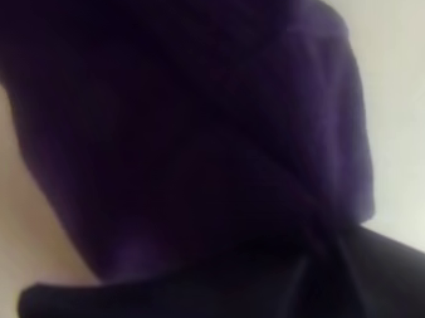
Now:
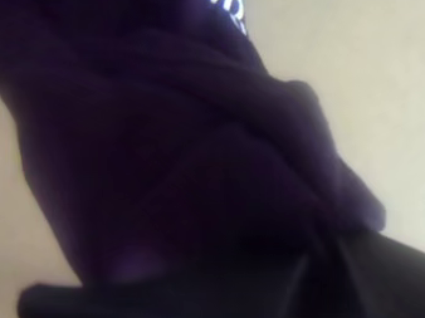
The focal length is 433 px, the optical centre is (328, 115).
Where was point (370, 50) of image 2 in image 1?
out of view
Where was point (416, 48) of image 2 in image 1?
out of view
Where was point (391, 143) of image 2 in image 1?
out of view
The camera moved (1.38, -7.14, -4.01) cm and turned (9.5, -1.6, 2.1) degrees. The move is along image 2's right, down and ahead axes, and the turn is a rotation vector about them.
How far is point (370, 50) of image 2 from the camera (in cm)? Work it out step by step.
Same point in image 1: out of view, so can't triangulate
Depth: about 30.9 cm
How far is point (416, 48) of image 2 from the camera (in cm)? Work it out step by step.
Same point in image 1: out of view, so can't triangulate
Depth: about 31.3 cm
